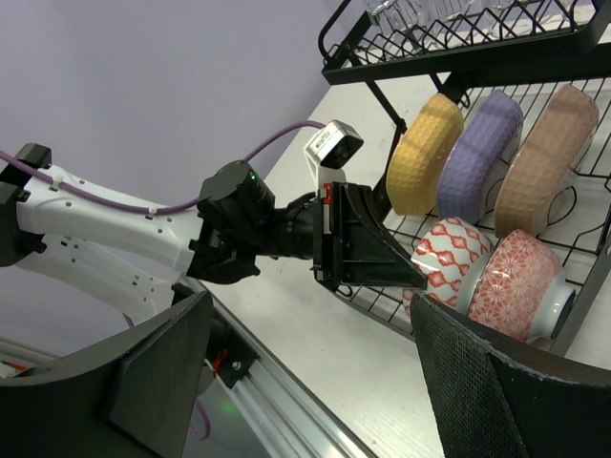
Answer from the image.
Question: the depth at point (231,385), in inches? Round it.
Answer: about 23 inches

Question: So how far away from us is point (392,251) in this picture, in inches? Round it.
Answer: about 13 inches

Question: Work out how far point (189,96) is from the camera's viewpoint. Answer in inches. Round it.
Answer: about 32 inches

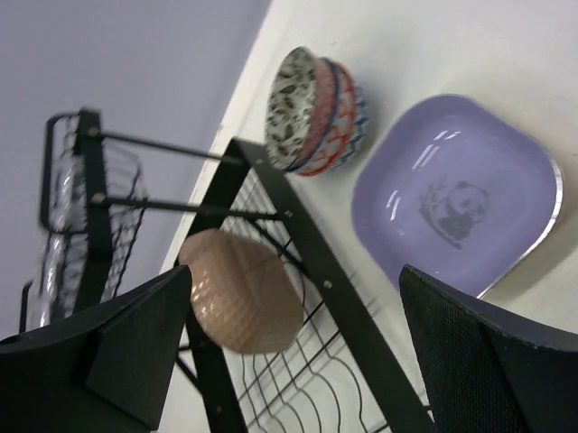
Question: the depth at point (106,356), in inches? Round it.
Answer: about 3 inches

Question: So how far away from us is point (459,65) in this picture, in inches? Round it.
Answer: about 12 inches

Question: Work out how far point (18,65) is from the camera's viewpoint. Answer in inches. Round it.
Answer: about 20 inches

